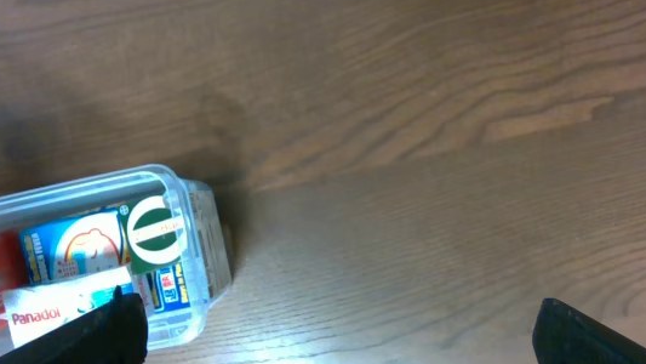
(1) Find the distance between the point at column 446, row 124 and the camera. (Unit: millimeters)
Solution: It's roughly 360 mm from the lens.
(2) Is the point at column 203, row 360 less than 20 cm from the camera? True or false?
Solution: false
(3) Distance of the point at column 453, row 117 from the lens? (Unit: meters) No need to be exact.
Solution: That's 0.36 m.
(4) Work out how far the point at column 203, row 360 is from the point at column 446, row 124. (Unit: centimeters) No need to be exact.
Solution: About 33 cm, straight-line.
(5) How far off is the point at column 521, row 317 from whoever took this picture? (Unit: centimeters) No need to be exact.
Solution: It's about 35 cm away.
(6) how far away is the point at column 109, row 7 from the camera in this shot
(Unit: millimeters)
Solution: 407 mm.
